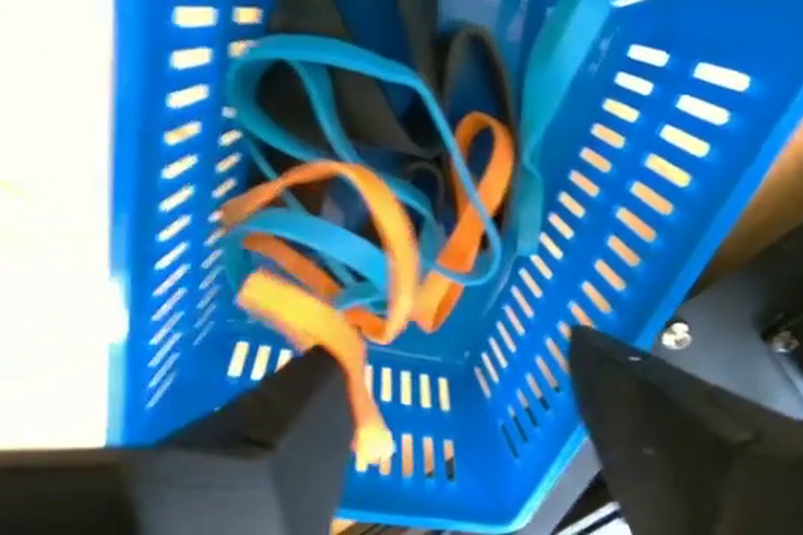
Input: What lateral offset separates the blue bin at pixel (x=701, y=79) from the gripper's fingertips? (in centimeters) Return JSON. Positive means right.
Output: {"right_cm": 4.9}
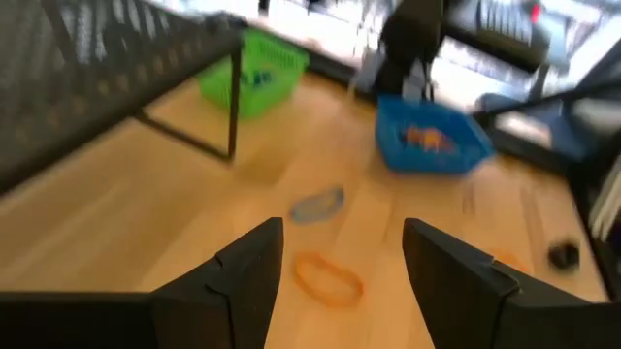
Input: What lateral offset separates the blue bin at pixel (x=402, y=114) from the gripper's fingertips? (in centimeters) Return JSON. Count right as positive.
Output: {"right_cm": 12.7}
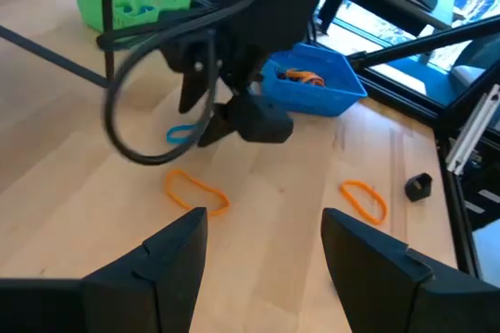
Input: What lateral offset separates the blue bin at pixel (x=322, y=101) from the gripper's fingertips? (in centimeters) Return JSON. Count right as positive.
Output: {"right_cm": 11.5}
